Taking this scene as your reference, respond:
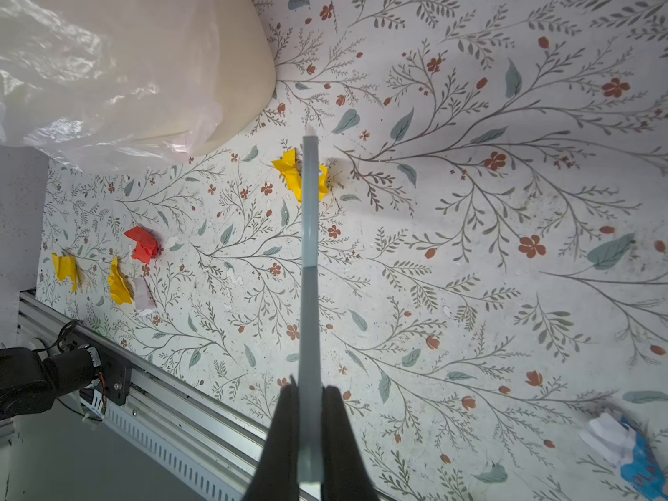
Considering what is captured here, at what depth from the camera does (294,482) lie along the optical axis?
6.5 cm

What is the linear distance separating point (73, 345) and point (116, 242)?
20.6 cm

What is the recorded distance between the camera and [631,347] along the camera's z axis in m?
0.232

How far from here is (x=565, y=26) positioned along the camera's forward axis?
0.798 ft

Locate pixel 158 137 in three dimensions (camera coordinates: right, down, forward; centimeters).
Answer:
(-15.4, -9.2, 23.0)

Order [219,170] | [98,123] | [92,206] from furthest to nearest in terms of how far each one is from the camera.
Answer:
[92,206]
[219,170]
[98,123]

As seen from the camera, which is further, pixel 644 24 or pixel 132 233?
pixel 132 233

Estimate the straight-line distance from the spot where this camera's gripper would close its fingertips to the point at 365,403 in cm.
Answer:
23.7

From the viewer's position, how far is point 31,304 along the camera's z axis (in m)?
0.564

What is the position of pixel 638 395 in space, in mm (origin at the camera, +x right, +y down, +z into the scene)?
(226, 101, 231)

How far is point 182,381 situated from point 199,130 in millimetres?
337

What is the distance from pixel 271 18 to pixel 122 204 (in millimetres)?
364

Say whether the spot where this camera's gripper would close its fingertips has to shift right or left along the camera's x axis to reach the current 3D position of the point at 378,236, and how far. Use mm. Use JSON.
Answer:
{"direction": "right", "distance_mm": 54}

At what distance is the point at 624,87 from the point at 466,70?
0.371ft

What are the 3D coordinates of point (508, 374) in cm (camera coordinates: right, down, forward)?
(15.0, 10.1, 26.0)

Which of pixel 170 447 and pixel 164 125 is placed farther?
pixel 170 447

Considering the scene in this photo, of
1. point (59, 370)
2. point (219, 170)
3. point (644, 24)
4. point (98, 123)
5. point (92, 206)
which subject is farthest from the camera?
point (92, 206)

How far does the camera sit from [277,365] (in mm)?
344

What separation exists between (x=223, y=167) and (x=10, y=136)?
20.6 cm

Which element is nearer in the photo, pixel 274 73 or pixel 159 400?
pixel 274 73

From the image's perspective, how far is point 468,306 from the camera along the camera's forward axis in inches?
10.63

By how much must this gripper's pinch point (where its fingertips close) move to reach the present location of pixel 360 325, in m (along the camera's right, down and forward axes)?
(0.035, 0.027, 0.211)

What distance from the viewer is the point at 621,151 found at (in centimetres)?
23.3

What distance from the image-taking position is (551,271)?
248 millimetres

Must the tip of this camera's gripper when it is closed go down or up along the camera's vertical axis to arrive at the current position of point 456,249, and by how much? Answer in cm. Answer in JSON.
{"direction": "up", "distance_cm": 4.9}

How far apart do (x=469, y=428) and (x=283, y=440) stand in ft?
0.873

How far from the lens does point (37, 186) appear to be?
22.78 inches
